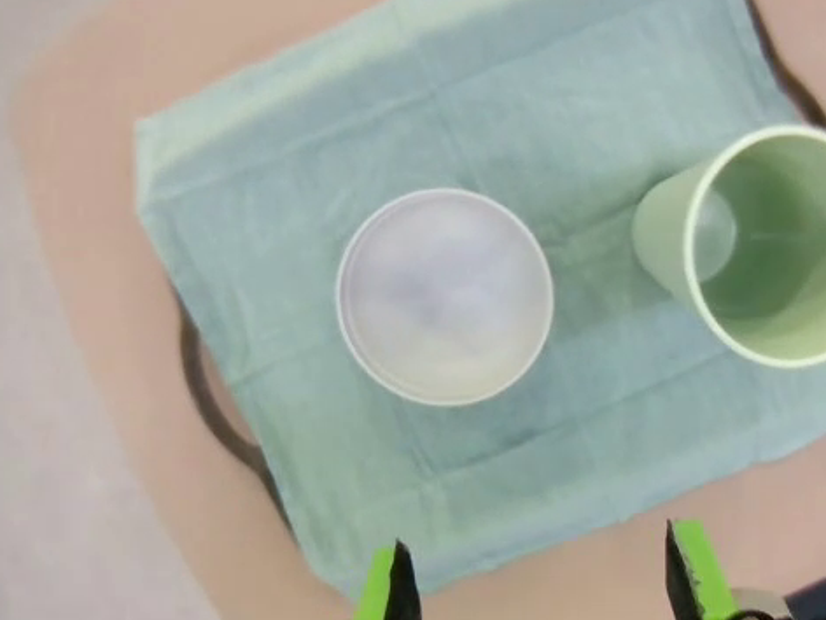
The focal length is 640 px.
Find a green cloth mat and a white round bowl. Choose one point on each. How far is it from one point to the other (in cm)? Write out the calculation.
Green cloth mat: at (475, 91), depth ≈ 34.3 cm
White round bowl: at (447, 296), depth ≈ 36.0 cm
Difference across the image ≈ 11.7 cm
Depth difference = 36.0 − 34.3 = 1.7 cm
Straight-line distance = √(difference across the image² + depth difference²) = √(11.7² + 1.7²) = 11.8 cm
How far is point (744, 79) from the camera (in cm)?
34.8
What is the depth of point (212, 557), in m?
0.404
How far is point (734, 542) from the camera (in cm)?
43.8
